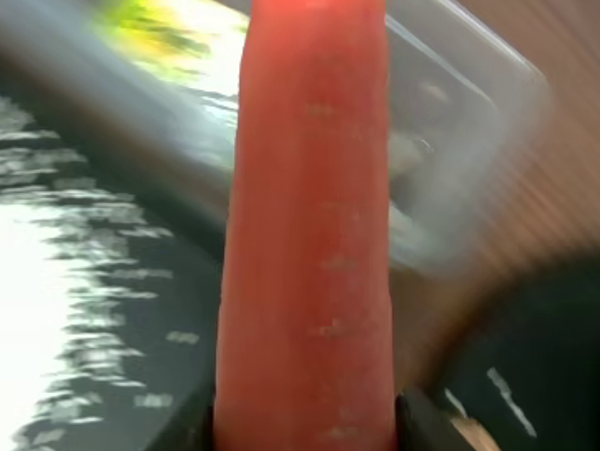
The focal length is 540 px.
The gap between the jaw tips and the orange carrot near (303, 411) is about 2.0 cm.
